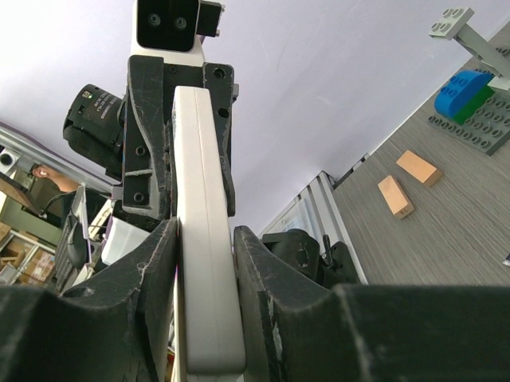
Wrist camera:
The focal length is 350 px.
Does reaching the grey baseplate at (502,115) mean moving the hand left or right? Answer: Right, no doubt.
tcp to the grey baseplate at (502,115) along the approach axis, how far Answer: 248 millimeters along the approach axis.
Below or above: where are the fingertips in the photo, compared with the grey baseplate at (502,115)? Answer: The fingertips appear below the grey baseplate at (502,115) in the photo.
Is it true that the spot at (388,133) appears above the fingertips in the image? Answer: Yes.
